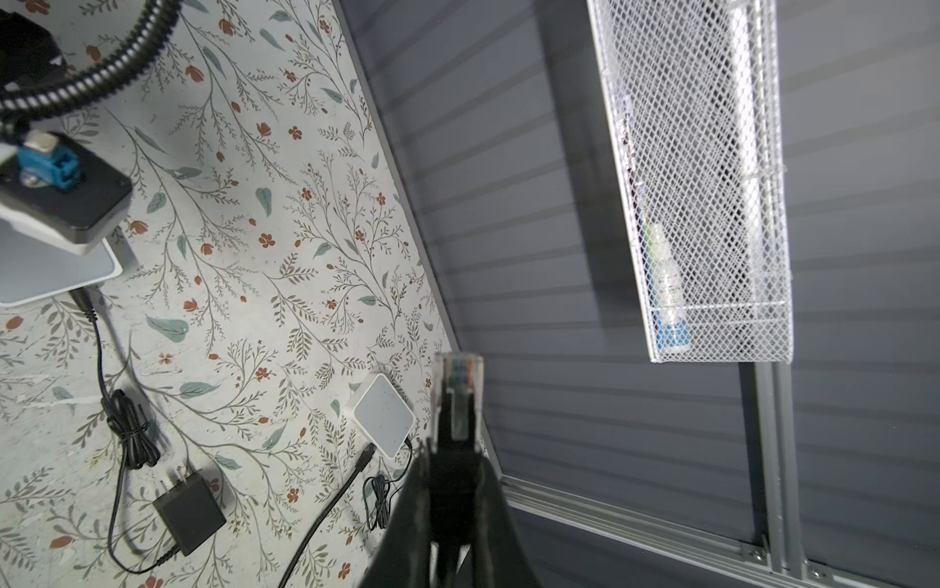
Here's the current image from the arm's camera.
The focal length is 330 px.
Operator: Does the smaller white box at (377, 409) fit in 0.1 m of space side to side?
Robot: yes
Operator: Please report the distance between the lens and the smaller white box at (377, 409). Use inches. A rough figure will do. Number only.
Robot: 18
